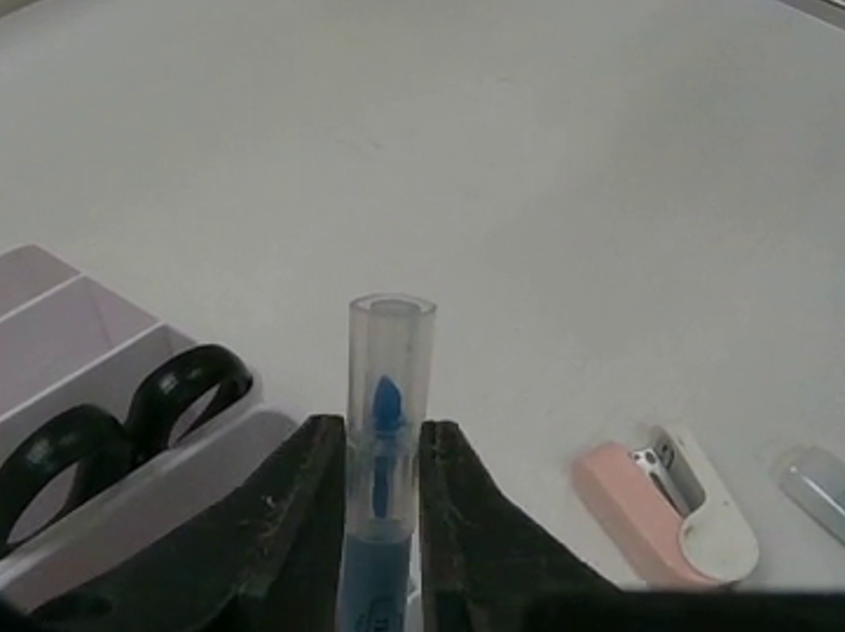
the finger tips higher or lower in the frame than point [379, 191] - lower
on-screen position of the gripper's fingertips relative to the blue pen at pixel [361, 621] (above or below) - above
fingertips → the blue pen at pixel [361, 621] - 2.9 centimetres
